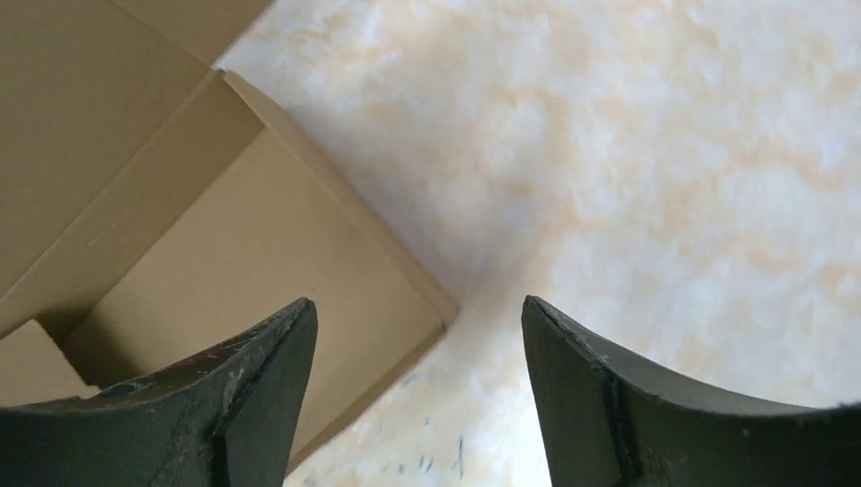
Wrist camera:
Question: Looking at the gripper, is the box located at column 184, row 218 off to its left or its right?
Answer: Left, I think.

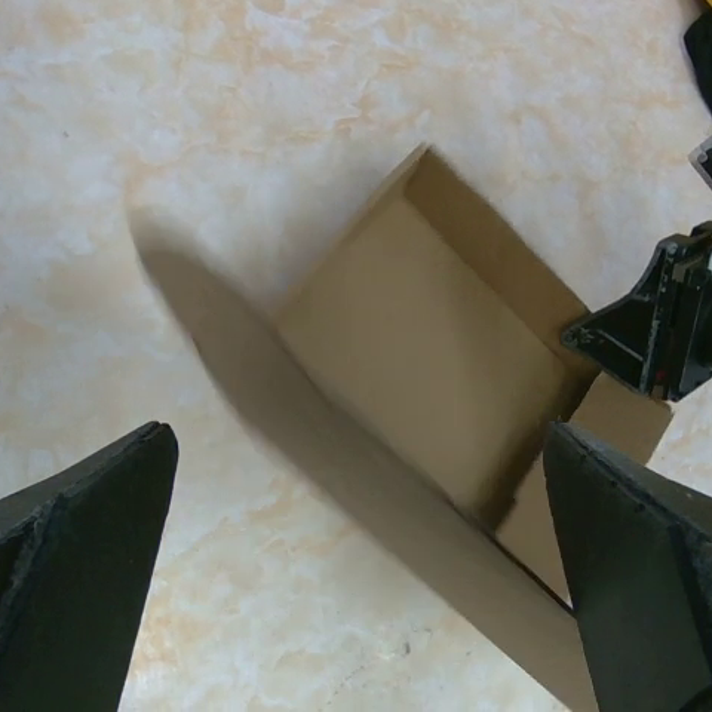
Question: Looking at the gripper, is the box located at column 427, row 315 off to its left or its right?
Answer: Right, I think.

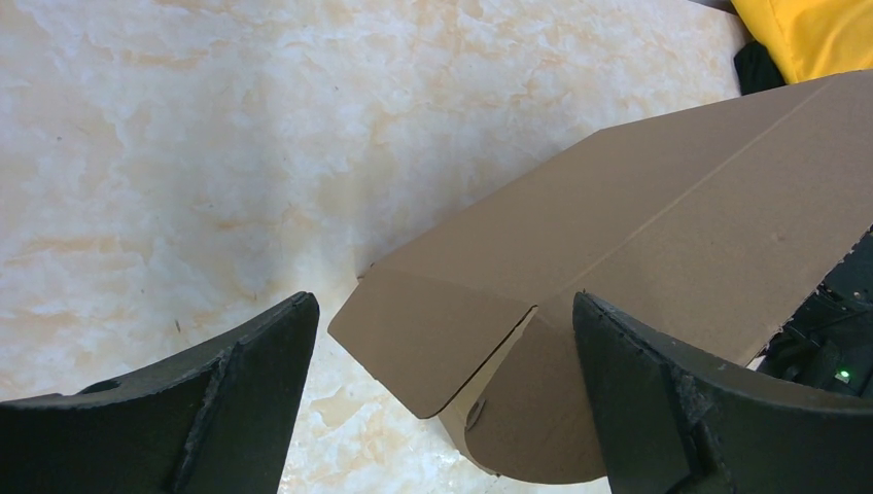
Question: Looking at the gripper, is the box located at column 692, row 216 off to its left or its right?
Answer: Right, I think.

